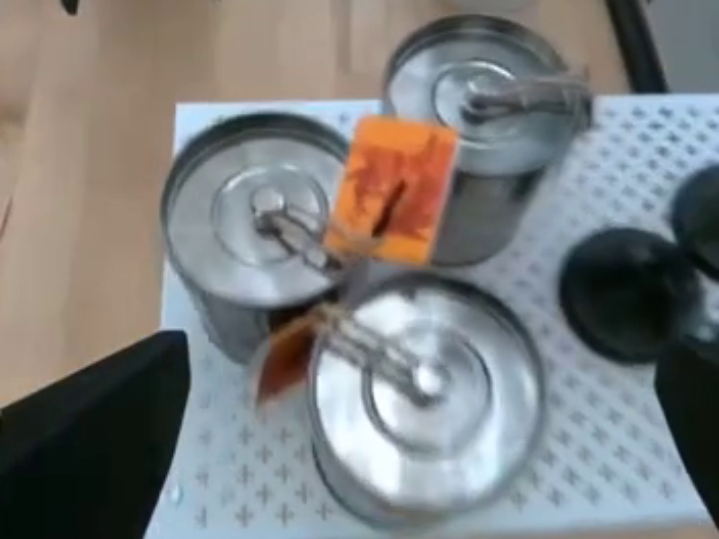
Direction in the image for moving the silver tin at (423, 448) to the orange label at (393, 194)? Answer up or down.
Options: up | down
up
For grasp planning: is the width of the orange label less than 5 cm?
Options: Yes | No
Yes
